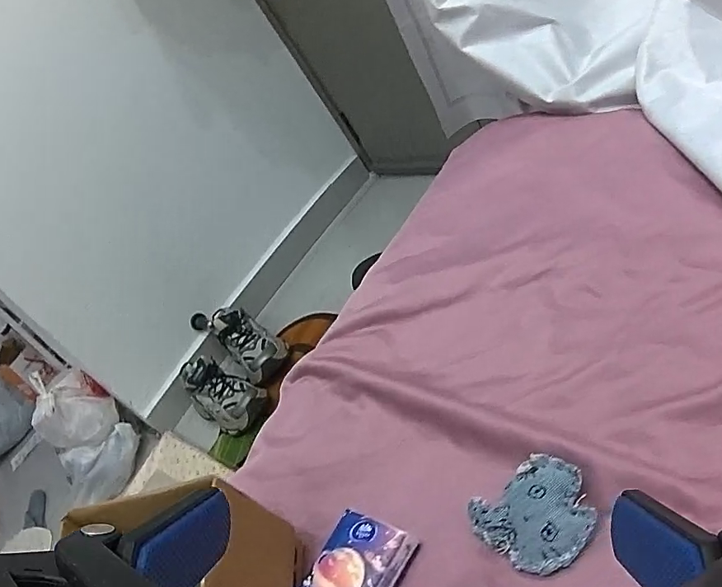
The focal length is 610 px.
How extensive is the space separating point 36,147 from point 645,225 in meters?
1.14

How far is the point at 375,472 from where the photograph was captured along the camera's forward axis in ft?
1.25

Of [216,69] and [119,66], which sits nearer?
[119,66]

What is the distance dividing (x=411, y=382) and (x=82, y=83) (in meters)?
1.09

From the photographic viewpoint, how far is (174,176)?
4.336 ft

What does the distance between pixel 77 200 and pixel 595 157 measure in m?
1.06

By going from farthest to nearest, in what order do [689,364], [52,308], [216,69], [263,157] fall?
1. [263,157]
2. [216,69]
3. [52,308]
4. [689,364]

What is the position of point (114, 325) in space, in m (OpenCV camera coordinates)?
(-0.538, 0.061, 1.269)

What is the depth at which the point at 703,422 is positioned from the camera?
0.28 meters

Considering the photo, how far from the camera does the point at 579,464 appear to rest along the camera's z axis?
302 millimetres

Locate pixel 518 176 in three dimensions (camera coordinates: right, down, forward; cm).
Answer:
(13.3, -10.1, 51.0)

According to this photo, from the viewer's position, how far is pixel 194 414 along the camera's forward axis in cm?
134.0

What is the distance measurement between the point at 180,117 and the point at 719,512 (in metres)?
1.31

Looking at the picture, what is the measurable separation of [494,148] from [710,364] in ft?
1.05

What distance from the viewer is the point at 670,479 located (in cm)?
26.7

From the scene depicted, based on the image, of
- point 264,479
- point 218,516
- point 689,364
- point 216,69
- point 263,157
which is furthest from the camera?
point 263,157

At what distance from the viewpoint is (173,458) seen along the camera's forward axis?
1.23 m

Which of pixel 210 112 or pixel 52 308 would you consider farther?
pixel 210 112

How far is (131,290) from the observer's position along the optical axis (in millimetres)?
1289

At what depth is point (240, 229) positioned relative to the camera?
1.46 meters

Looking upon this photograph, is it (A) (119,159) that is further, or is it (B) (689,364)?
(A) (119,159)

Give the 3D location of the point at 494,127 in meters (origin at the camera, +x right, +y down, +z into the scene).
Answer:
(0.130, -0.168, 0.592)

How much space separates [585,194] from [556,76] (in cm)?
15.3
